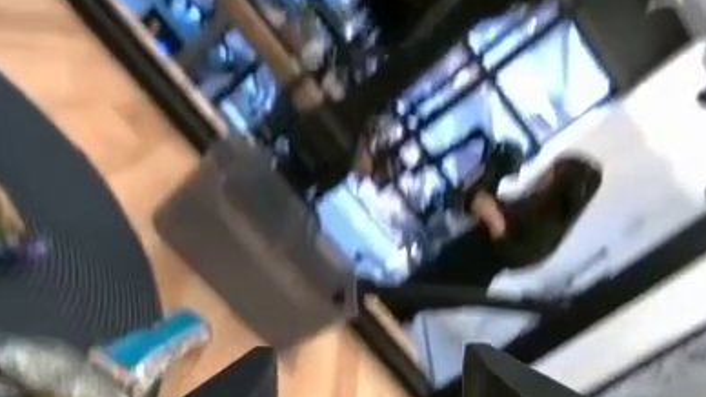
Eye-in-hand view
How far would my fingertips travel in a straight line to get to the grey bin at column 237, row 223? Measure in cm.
41.3
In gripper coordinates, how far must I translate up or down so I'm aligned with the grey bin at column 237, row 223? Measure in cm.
down 7.9
